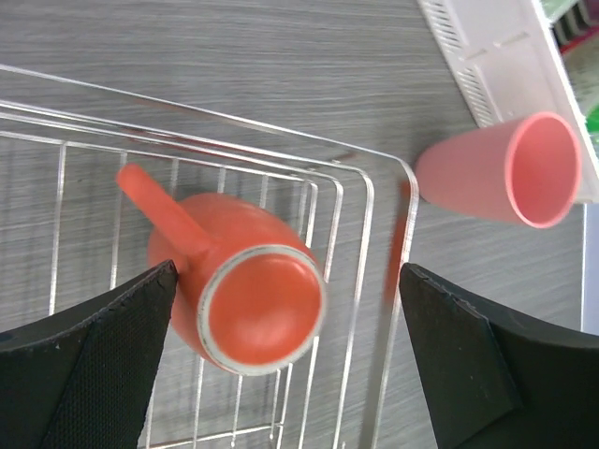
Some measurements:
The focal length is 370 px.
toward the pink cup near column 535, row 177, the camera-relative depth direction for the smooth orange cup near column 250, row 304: farther
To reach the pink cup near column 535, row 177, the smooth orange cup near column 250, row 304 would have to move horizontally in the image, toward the right.
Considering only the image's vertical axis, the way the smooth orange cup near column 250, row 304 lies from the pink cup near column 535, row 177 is down.
